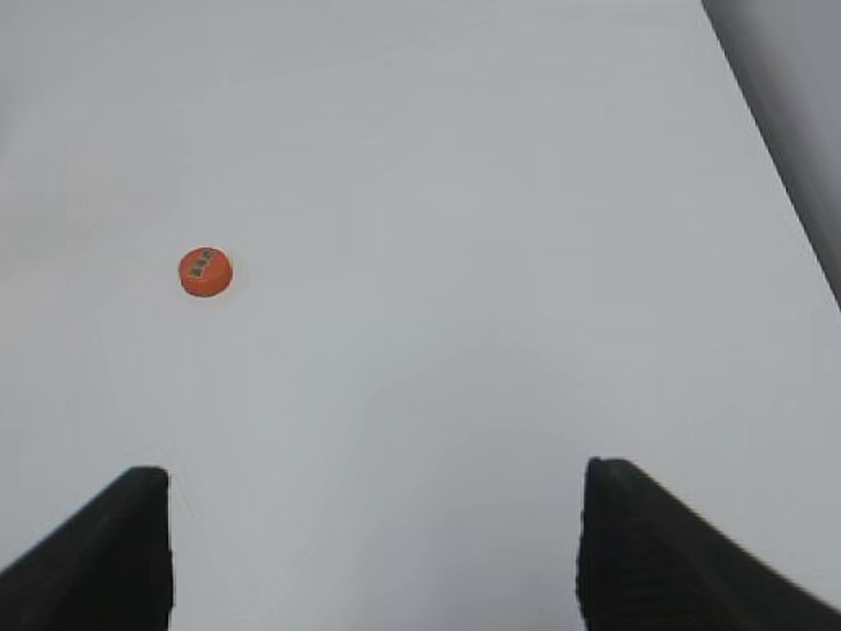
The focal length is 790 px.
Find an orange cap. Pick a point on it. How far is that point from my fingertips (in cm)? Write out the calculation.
Where the fingertips would meet: at (379, 525), depth ≈ 12.1 cm
Orange cap: at (206, 267), depth ≈ 45.8 cm
Ahead = object depth − fingertip depth = 45.8 − 12.1 = 33.7 cm
Right of the fingertips ≈ -10.3 cm
Down from the fingertips ≈ -7.8 cm
Distance = √(ahead² + right² + down²) = √(33.7² + (-10.3)² + (-7.8)²) = 36.1 cm
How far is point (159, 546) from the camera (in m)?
0.11
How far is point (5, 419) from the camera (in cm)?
41.5
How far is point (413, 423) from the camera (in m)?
0.41
